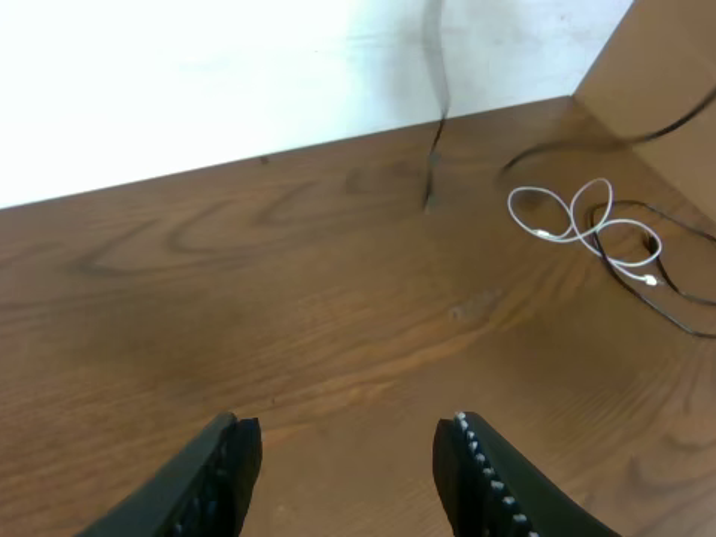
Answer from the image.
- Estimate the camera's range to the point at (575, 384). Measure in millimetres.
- I'd say 543 mm.
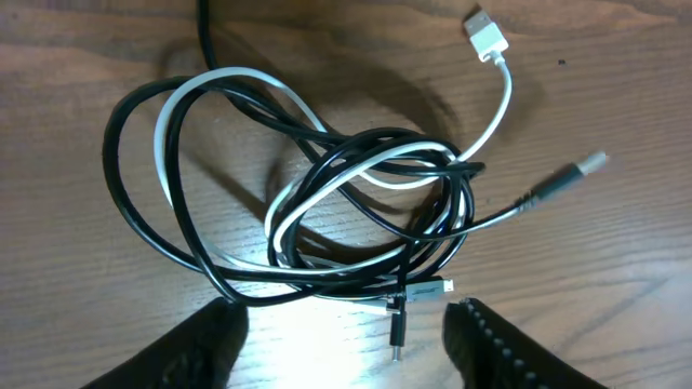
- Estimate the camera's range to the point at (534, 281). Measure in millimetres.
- I'd say 236 mm.
